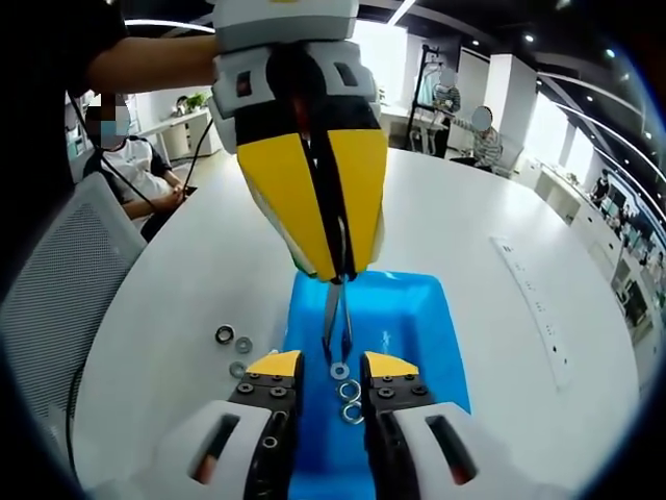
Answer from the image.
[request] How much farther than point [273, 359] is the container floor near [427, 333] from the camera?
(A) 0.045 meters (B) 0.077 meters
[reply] (B)
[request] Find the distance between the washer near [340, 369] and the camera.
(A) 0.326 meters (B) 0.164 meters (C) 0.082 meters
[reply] (B)
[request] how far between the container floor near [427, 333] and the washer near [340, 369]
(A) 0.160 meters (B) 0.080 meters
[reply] (B)
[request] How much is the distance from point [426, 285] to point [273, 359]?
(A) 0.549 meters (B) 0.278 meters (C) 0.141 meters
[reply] (C)
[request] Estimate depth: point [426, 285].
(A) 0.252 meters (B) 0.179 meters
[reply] (B)
